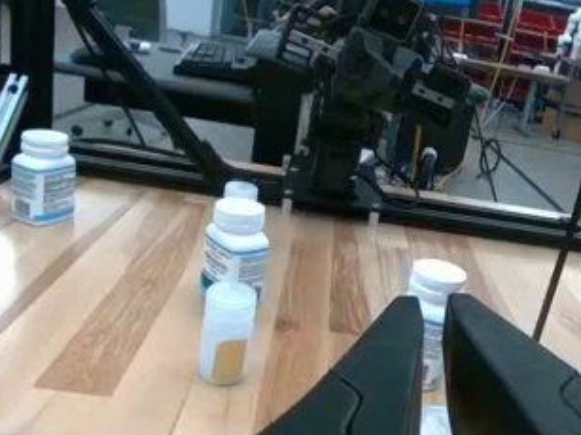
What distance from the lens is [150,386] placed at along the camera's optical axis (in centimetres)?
36.9

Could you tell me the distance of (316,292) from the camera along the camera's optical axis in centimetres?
50.1

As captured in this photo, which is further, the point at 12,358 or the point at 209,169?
the point at 209,169

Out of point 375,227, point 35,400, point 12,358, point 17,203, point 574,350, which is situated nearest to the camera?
point 35,400

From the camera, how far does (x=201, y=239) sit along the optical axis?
56.4 centimetres

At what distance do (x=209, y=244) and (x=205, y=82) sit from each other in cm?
63.6

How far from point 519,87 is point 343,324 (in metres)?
3.602

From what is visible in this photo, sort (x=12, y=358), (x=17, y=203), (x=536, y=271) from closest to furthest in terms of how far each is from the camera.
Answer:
(x=12, y=358) < (x=17, y=203) < (x=536, y=271)

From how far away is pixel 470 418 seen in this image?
0.265 ft

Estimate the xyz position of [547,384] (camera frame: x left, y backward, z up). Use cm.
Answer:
(-3.0, -6.8, -1.9)

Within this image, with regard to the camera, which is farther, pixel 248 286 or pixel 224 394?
pixel 248 286

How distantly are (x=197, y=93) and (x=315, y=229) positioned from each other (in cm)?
42.4

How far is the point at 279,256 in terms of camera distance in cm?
55.7

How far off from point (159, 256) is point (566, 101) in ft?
11.666

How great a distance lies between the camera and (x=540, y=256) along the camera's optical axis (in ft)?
2.144

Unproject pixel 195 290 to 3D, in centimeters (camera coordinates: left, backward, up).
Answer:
(6.9, -48.0, -5.5)

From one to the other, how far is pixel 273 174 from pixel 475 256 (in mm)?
253

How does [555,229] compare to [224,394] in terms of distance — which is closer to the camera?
[224,394]

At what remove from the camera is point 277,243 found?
58.4 cm

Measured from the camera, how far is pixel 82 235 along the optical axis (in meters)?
0.536

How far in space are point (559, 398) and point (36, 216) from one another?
53.9 cm

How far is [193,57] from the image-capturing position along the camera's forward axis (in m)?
1.037

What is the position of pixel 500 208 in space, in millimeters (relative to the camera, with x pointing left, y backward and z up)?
(-258, -728, 10)
